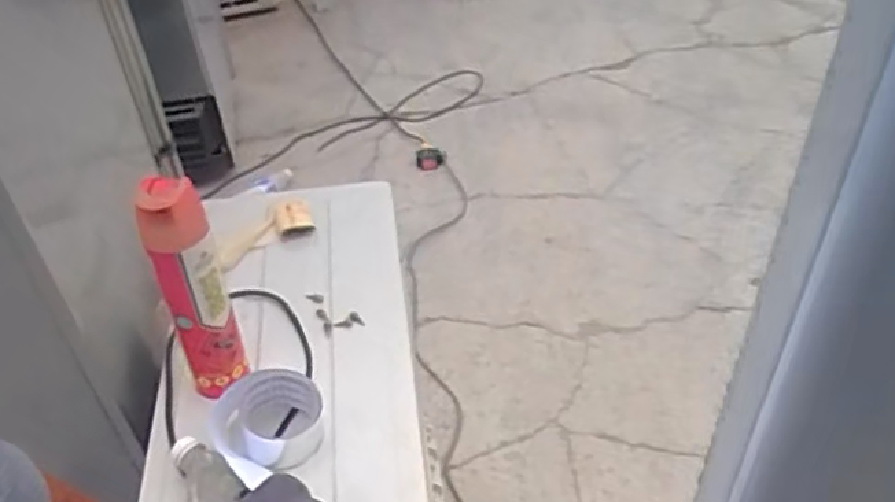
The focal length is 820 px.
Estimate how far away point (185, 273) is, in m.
0.843
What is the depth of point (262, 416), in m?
0.868
